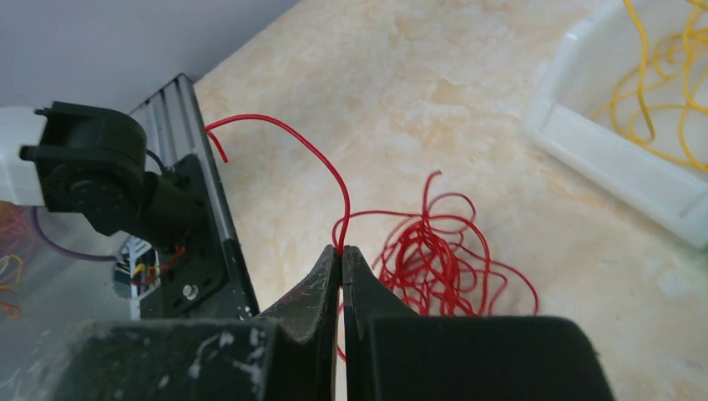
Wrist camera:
Q1. Could you estimate how far the point at (31, 204) is from the camera (centimetres)? Return JSON.
A1. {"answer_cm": 27.2}

Q2. Is it the case that the point at (663, 71) lies farther from the camera than the point at (240, 251)? Return JSON.
A2. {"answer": false}

Q3. Check which of the point at (435, 103) and the point at (123, 84) is farther from the camera. Return JSON.
A3. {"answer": "point at (123, 84)"}

Q4. Where along the depth axis is the point at (331, 185), counting from the camera (centimetres)? Return JSON.
A4. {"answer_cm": 33.8}

Q5. How far does the camera sit from the point at (607, 239) (centimetres)? Return JSON.
A5. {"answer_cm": 22.1}

Q6. So how far is the point at (607, 239) from the point at (663, 71) (centimetres)? Return JSON.
A6. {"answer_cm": 13.4}

